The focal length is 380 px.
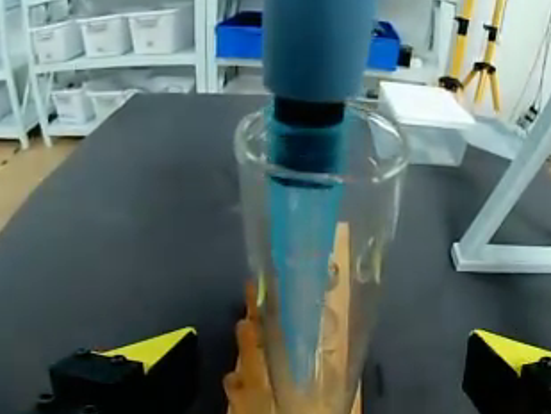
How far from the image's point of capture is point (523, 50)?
186.4 cm

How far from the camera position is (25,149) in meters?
2.129

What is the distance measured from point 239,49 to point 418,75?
0.845m

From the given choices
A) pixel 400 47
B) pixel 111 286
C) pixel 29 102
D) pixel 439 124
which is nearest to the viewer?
pixel 111 286

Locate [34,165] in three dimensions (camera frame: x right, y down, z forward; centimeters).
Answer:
(-149.5, -24.4, 196.4)

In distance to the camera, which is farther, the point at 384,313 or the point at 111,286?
the point at 111,286

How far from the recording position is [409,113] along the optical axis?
0.425 m

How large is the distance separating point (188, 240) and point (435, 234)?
236 mm

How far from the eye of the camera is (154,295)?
286 millimetres

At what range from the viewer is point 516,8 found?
1.717 meters

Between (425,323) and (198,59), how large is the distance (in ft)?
5.742

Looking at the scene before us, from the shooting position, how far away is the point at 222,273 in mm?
306

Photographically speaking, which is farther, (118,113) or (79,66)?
(79,66)

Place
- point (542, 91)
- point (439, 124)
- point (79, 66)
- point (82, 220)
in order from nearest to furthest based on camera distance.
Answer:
point (82, 220)
point (439, 124)
point (79, 66)
point (542, 91)

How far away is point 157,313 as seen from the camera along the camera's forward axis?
272mm

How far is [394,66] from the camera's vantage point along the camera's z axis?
1.556 meters

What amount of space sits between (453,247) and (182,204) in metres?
0.269

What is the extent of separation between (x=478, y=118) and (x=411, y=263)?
1.132 feet

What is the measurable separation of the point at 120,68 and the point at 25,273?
7.204 feet

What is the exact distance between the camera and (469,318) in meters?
0.258

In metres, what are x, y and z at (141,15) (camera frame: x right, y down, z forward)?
(-0.693, -0.926, 1.607)

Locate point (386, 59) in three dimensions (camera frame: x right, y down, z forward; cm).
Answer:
(47.7, -66.1, 154.0)

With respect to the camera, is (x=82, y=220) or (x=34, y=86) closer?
(x=82, y=220)
